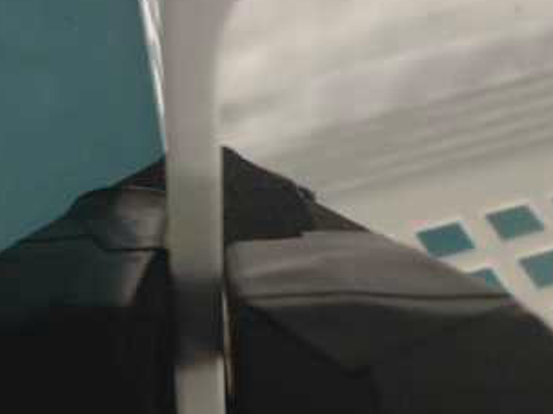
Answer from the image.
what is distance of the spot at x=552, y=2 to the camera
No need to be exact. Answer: 25 centimeters
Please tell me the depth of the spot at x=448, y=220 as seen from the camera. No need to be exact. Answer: 25 centimeters
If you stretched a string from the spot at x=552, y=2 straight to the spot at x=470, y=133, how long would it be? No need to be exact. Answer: 3 centimeters
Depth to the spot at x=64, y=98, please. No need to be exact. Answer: 24 centimeters
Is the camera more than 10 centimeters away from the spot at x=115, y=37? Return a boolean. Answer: true
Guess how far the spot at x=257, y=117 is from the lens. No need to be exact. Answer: 25 centimeters
